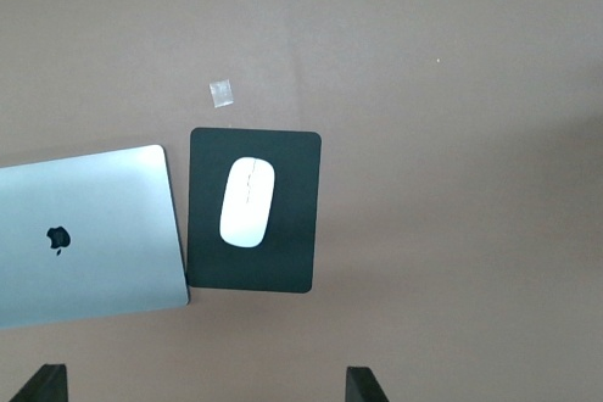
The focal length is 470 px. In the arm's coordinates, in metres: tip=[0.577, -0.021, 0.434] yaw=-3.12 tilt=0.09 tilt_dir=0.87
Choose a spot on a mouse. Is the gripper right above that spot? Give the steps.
Mouse: at (246, 208)
Where the gripper would land: (250, 194)
Gap right in the picture ≈ -0.005 m
Gap up in the picture ≈ -0.019 m
Picture right, in the arm's axes = (cos(yaw), sin(yaw)) = (cos(-3.12), sin(-3.12)) = (-1.000, -0.022)
Picture up, in the arm's axes = (-sin(yaw), cos(yaw)) = (0.022, -1.000)
Move = gap right × picture right + gap up × picture up = -0.005 × (-1.000, -0.022) + (-0.019) × (0.022, -1.000) = (0.005, 0.019) m
New position = tip + move = (0.577, -0.021) + (0.005, 0.019) = (0.582, -0.002) m
Distance to move = √(0.005² + 0.019²) = 0.01965 m
Lined up (within 0.02 m)? 0.01965 < 0.02, so yes
